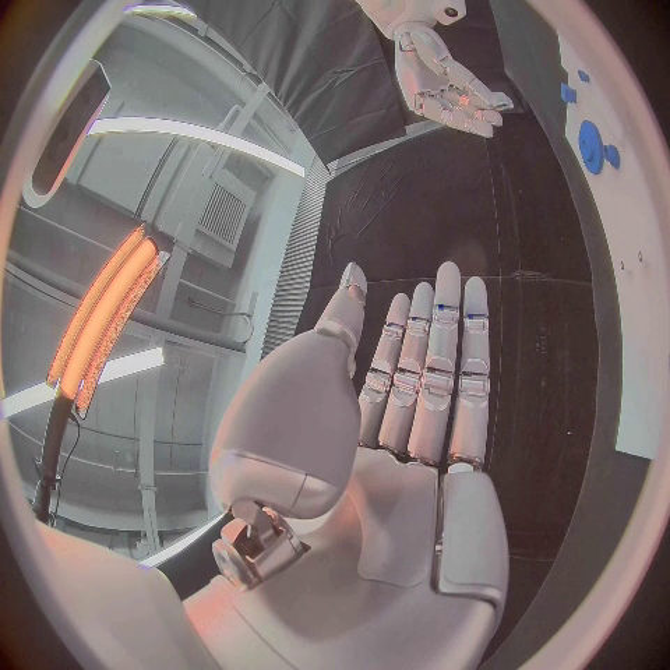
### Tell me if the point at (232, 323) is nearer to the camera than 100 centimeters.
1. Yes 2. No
2

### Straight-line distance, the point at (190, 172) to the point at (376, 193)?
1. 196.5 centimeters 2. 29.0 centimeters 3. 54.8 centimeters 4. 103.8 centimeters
1

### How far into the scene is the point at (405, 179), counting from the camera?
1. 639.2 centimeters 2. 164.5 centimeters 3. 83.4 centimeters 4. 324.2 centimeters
3

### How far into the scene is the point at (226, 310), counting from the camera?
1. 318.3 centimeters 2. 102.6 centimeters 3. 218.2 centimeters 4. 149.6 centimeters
3

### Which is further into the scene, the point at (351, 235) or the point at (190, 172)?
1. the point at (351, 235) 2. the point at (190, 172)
2

